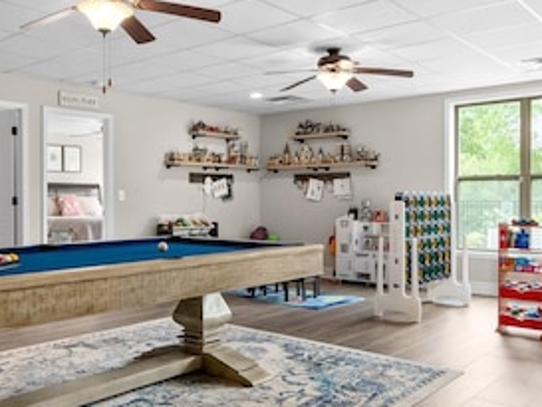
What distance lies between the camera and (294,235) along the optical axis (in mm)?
8983

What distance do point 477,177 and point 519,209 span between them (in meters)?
0.61

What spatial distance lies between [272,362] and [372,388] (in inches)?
30.5

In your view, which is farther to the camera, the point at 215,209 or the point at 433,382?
the point at 215,209

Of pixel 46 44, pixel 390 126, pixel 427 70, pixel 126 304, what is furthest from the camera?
pixel 390 126

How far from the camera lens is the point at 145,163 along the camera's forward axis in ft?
24.5

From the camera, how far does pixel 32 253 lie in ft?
11.1

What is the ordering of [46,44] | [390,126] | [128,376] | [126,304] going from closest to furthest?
[126,304]
[128,376]
[46,44]
[390,126]

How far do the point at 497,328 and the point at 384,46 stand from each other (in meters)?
2.69

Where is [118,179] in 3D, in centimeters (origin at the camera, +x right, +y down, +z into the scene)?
(-195, -30, 712)

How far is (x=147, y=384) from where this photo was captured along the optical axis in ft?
11.2

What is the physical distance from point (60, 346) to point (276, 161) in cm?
515

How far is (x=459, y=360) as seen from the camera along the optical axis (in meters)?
4.30

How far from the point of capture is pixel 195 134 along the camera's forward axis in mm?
8092

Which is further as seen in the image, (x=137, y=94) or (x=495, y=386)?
(x=137, y=94)

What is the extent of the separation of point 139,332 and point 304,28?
287cm

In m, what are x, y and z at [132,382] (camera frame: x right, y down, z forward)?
(-0.82, 1.04, 3.27)

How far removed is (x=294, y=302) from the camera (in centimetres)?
640

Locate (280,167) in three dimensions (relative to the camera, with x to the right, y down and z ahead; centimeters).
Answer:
(11, -54, 889)

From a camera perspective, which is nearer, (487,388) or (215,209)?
(487,388)

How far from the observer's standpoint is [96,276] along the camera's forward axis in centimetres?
248

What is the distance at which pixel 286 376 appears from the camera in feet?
12.4

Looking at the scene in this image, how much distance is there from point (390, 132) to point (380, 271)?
2760 millimetres
